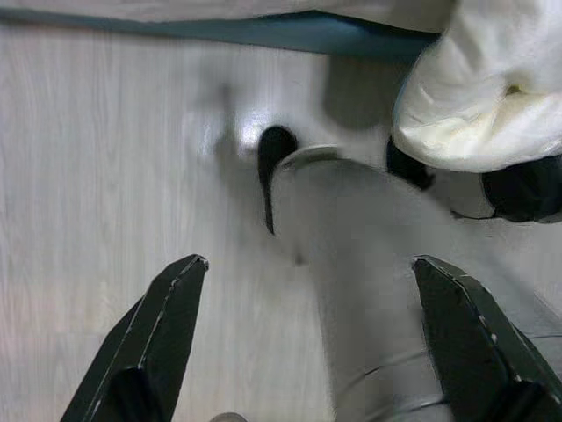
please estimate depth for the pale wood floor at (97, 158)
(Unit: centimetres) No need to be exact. It's about 58 centimetres away.
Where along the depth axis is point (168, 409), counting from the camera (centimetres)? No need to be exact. The camera is 8 centimetres from point (168, 409).
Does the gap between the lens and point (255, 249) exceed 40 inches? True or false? false
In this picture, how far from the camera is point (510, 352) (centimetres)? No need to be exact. 7 centimetres from the camera.
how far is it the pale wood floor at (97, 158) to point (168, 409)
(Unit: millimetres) About 589 millimetres.
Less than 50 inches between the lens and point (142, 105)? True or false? true
